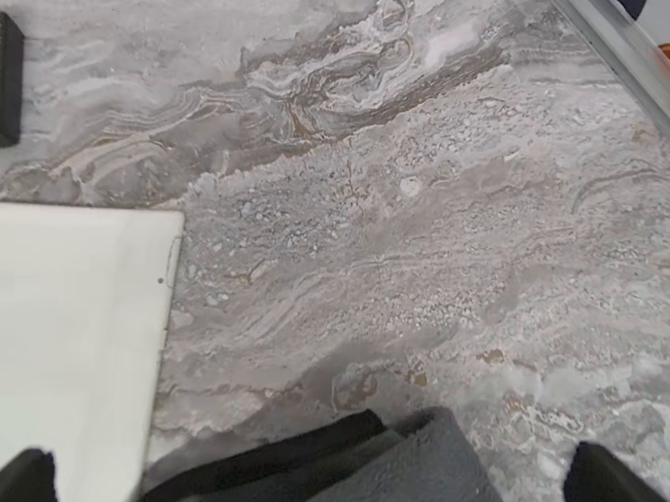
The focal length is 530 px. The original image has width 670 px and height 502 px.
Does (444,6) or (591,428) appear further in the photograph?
(444,6)

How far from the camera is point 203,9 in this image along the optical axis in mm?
294

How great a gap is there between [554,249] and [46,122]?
27.0 cm

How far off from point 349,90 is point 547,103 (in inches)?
4.28

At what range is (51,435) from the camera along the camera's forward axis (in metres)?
0.238

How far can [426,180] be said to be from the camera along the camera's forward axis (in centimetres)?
27.1

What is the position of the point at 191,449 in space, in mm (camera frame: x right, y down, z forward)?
(-62, 78, 237)

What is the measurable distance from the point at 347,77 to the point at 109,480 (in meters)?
0.214

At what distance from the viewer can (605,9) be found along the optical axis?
1.000ft

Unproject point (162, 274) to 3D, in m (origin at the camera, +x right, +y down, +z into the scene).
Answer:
(-0.083, 0.009, 0.254)

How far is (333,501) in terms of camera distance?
0.223 m

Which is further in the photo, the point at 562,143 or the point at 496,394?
the point at 562,143

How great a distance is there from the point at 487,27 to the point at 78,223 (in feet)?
0.800

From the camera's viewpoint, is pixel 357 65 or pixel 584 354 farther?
pixel 357 65

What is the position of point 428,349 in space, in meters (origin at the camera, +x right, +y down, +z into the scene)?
(0.042, 0.040, 0.248)

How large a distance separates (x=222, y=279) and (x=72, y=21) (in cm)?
17.2

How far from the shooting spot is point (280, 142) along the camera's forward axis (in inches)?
10.79

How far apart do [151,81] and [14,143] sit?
77mm

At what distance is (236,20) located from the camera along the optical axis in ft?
0.959

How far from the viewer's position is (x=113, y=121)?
27.5 centimetres

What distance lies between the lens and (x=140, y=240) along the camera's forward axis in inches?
10.16
